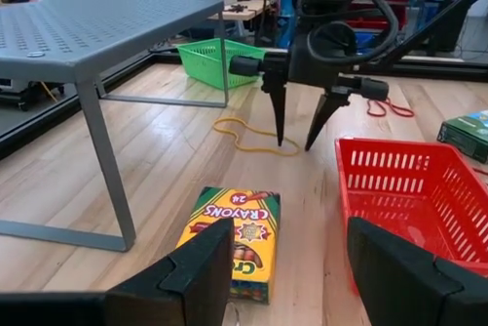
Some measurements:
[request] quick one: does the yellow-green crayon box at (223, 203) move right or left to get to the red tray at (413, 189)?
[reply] Right
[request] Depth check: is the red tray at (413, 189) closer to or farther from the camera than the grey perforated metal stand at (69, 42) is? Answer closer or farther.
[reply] Farther
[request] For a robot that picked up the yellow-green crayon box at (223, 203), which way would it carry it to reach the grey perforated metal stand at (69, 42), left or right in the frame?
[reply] Left
